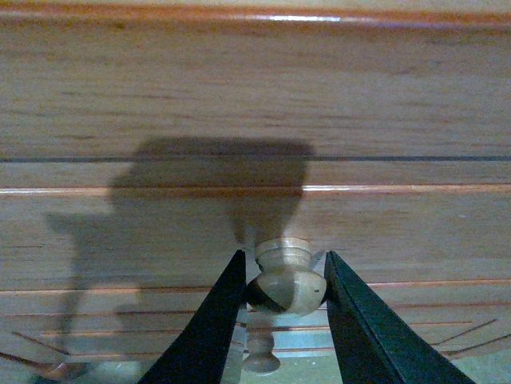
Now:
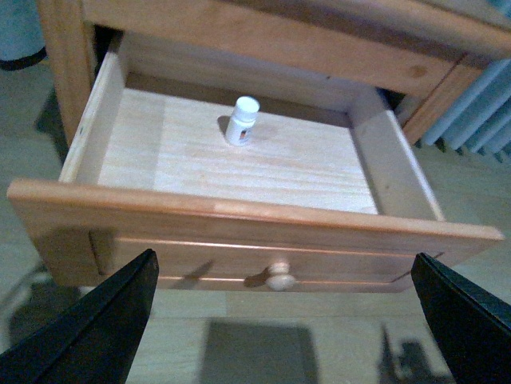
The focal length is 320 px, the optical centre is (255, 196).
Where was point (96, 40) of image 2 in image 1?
out of view
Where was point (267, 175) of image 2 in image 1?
out of view
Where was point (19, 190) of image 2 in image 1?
out of view
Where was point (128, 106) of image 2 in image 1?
out of view
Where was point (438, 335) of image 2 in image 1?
on the gripper
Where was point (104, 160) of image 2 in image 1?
out of view
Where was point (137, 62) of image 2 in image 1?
out of view
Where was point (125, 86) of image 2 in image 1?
out of view
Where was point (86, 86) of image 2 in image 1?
out of view
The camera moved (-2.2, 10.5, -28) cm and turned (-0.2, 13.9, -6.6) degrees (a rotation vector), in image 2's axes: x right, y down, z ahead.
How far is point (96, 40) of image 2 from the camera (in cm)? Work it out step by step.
Match in image 1: out of view, so can't triangulate
Depth ≈ 31.2 cm
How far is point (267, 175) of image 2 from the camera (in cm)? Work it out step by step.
Match in image 1: out of view, so can't triangulate
Depth ≈ 39.5 cm
